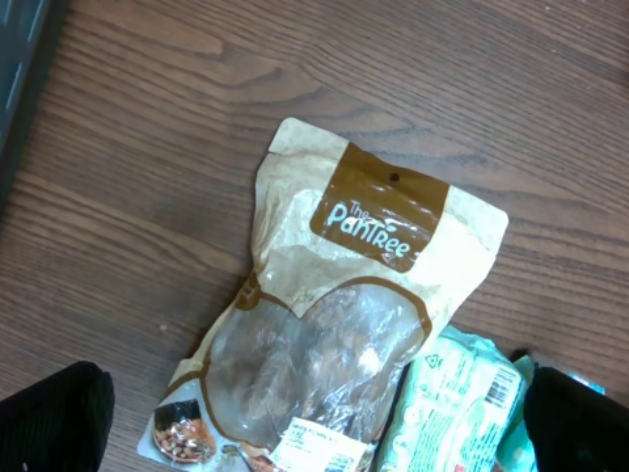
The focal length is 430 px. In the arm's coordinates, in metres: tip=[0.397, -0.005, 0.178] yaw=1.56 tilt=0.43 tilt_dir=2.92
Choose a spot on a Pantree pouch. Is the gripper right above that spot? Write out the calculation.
Pantree pouch: at (374, 240)
Spot straight below the gripper: (286, 287)
Error right in the picture: about 0.051 m
Error up in the picture: about 0.027 m
Picture right, in the arm's axes = (cos(yaw), sin(yaw)) = (cos(1.56), sin(1.56)) = (0.011, 1.000)
Picture up, in the arm's axes = (-sin(yaw), cos(yaw)) = (-1.000, 0.011)
Move = error right * picture right + error up * picture up = 0.051 * (0.011, 1.000) + 0.027 * (-1.000, 0.011) = (-0.026, 0.051) m
Goal = tip + move = (0.397, -0.005) + (-0.026, 0.051) = (0.371, 0.046) m
Length of the move = sqrt((-0.026)^2 + 0.051^2) = 0.057 m
Lined up (within 0.02 m)? 0.057 >= 0.02, so no
